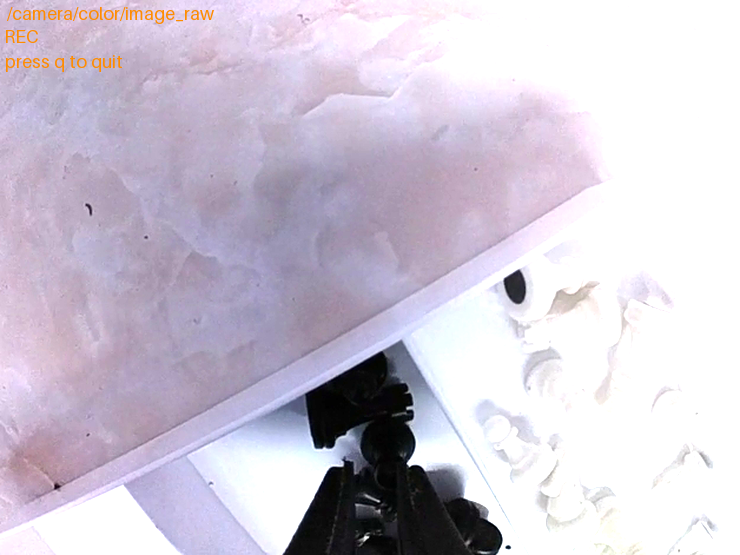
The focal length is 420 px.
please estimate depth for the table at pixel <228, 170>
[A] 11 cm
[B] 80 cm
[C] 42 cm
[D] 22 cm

A

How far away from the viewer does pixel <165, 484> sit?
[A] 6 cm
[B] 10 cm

B

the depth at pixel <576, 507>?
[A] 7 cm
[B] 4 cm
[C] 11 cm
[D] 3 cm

C

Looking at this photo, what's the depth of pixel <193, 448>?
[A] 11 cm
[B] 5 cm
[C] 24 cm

A

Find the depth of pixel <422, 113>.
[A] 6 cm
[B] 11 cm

B

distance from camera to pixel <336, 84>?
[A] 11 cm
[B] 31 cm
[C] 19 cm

A

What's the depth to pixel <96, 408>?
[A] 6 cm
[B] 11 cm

B

